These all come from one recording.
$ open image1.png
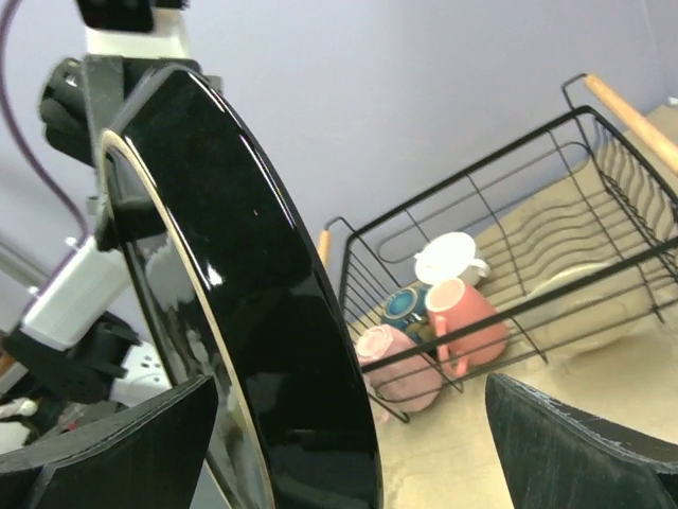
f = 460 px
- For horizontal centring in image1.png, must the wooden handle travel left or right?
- left
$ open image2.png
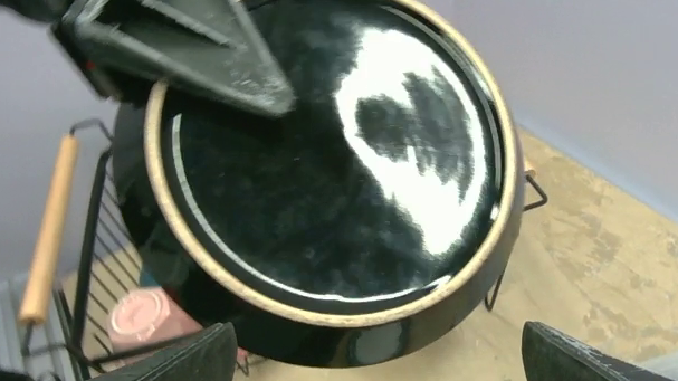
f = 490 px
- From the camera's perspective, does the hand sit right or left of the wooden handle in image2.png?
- right
